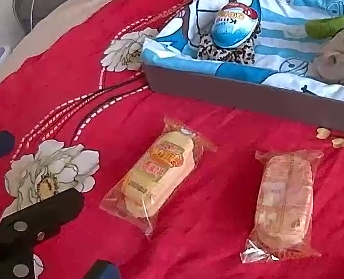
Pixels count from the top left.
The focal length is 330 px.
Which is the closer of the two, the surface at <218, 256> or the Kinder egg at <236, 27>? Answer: the surface at <218, 256>
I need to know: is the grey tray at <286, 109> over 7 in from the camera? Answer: yes
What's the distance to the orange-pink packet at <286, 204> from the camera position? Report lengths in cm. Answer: approximately 21.7 cm
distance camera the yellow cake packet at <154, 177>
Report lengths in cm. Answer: approximately 27.1 cm
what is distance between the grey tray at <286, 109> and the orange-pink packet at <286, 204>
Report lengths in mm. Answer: approximately 109 mm
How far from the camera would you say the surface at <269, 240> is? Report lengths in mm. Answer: approximately 209 mm
